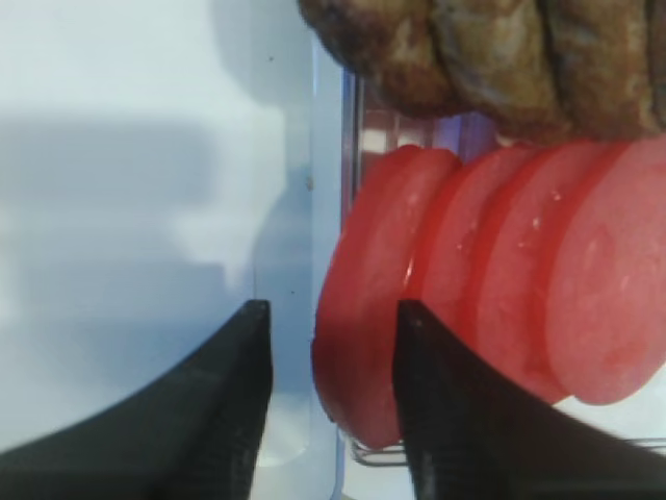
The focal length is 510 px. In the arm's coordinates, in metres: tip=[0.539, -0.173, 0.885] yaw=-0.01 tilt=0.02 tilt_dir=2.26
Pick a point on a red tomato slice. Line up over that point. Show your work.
Red tomato slice: pixel (357, 313)
Going straight down, the gripper lands at: (334, 338)
Offset right in the image ≈ 0.006 m
Offset up in the image ≈ 0.012 m
Image right, in the arm's axes = (cos(yaw), sin(yaw)) = (cos(-0.01), sin(-0.01)) = (1.000, -0.010)
Image up, in the arm's axes = (-sin(yaw), cos(yaw)) = (0.010, 1.000)
Move = offset right · image right + offset up · image up = 0.006 · (1.000, -0.010) + 0.012 · (0.010, 1.000) = (0.006, 0.012) m
Goal = tip + move = (0.539, -0.173) + (0.006, 0.012) = (0.545, -0.161) m
Length of the move = √(0.006² + 0.012²) = 0.013 m
Lined up already (within 0.02 m)? 0.013 < 0.02, so yes
